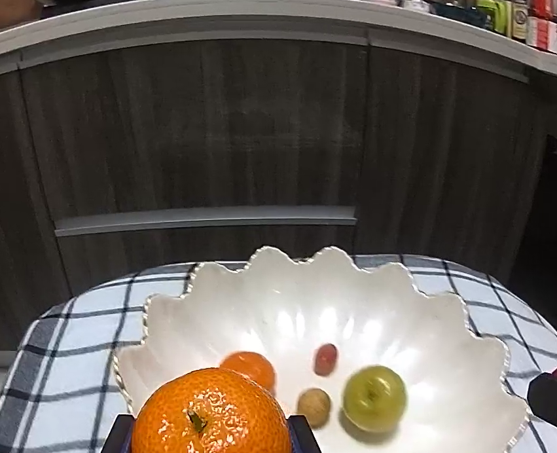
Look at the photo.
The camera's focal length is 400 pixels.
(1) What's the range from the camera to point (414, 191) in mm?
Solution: That's 767 millimetres.
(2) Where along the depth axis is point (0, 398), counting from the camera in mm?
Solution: Estimated at 249 millimetres.
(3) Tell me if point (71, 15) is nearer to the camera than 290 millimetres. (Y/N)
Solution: N
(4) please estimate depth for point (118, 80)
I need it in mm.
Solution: 607 millimetres.
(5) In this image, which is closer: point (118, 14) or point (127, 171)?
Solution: Closer: point (118, 14)
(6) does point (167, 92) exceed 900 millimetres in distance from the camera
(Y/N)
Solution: N
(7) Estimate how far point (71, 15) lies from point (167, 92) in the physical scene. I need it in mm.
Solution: Roughly 212 millimetres.
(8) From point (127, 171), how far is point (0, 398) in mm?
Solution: Somewhere around 493 millimetres.
